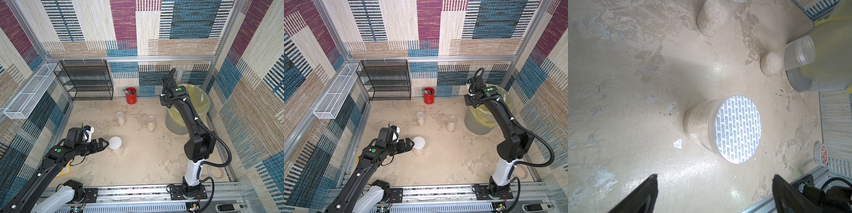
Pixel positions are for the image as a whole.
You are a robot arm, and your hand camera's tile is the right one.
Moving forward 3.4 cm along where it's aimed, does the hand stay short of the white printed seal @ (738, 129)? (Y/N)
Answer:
Y
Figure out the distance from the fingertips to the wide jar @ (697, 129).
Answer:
~8.7 cm
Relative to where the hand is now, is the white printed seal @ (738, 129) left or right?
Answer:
right
